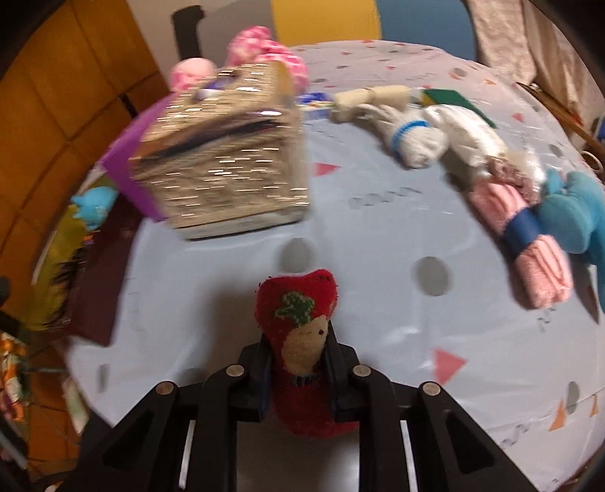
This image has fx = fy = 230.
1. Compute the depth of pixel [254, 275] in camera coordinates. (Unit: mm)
Maybe 171 mm.
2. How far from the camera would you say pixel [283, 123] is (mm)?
111 mm from the camera.
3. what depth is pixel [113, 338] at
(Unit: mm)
Around 166 mm.
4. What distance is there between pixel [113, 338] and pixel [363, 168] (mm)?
Close to 301 mm.
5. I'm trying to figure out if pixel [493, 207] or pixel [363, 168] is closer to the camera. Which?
Pixel [493, 207] is nearer the lens.
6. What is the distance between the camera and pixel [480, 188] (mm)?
I'd estimate 148 mm.
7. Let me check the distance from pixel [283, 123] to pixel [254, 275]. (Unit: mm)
Somewhere around 108 mm.
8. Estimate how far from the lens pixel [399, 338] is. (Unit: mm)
Depth: 129 mm.
